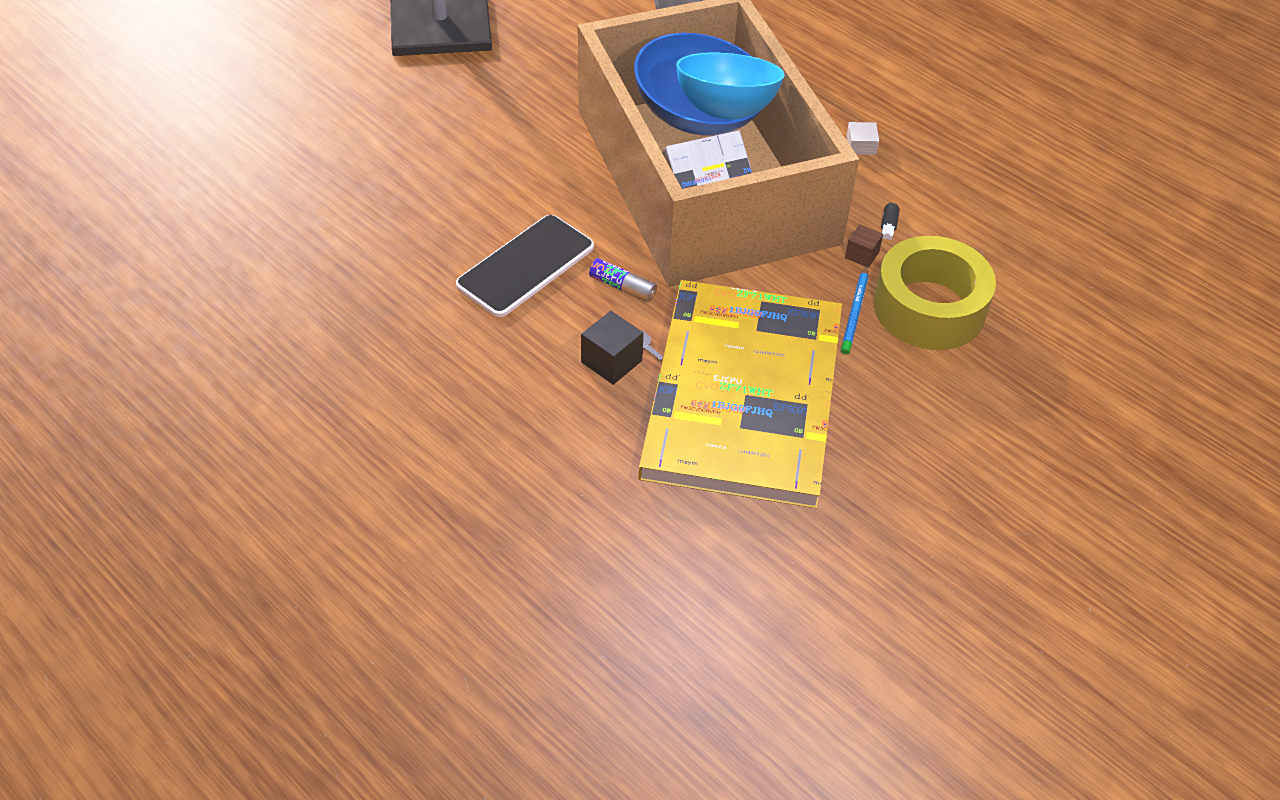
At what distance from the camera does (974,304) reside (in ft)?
4.450

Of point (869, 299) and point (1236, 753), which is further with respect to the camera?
point (869, 299)

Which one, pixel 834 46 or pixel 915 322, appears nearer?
pixel 915 322

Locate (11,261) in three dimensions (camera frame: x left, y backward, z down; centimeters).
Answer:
(65.4, -142.6, -14.4)

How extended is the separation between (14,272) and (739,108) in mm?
768

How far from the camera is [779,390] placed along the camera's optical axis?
4.315 feet

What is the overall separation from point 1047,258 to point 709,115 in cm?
39.3

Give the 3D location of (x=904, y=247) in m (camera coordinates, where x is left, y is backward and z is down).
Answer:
(-0.271, -1.405, -0.156)

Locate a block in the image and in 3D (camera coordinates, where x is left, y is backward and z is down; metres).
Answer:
[863,245], at (-0.234, -1.434, -0.162)

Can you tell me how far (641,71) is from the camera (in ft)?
4.913

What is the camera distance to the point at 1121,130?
63.27 inches

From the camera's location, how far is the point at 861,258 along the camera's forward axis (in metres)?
1.448

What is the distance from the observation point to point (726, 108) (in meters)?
1.418

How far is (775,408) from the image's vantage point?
4.268ft

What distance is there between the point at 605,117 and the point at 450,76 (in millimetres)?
249

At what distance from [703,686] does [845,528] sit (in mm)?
208

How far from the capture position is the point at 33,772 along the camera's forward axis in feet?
3.528

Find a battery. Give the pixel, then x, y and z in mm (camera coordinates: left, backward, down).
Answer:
(623, 280), at (17, -1406, -123)

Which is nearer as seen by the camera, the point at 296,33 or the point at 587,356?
the point at 587,356
